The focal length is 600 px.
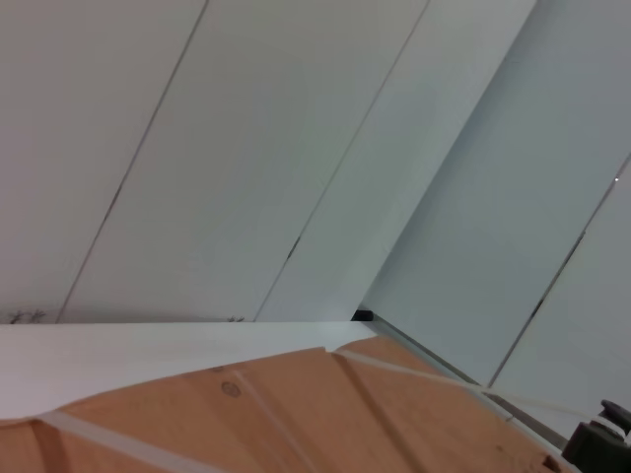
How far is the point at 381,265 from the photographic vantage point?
1.237 m

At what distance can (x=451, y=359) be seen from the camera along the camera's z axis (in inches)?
50.42

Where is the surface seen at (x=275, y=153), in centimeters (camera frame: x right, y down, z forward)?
(-4.4, -11.3, 79.0)

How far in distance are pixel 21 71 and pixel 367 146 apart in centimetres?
56.6

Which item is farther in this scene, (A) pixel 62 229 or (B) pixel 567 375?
(B) pixel 567 375

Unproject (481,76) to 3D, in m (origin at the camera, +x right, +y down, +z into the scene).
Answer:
(0.335, -0.317, 1.176)

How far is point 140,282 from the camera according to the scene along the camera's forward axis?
713mm

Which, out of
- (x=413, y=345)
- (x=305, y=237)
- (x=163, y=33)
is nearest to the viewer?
(x=163, y=33)

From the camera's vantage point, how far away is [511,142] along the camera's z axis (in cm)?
125.1

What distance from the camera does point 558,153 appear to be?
1.211m

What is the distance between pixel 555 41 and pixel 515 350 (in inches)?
24.78

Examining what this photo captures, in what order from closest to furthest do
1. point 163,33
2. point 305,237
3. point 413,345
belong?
point 163,33 < point 305,237 < point 413,345

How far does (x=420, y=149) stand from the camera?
111.4cm

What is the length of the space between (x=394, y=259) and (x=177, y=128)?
0.789 metres

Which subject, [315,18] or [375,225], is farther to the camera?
[375,225]

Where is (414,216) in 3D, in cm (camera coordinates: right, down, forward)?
(23.3, -5.0, 132.3)

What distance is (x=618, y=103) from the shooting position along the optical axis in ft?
3.834

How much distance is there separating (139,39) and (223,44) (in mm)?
100

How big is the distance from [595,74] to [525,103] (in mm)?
135

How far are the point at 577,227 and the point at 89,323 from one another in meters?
0.934

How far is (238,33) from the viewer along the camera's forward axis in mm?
654

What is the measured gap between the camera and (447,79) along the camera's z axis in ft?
3.499

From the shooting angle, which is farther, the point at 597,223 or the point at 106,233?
the point at 597,223
